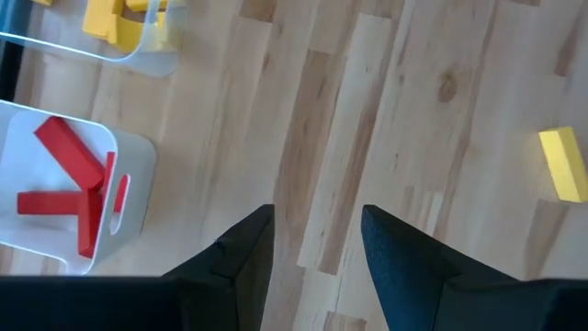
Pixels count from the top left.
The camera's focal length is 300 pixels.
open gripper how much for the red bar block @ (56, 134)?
3.1 cm.
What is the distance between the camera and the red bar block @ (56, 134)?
32.1 cm.
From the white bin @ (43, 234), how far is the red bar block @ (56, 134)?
10.8 cm.
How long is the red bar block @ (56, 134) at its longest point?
9.4 cm.
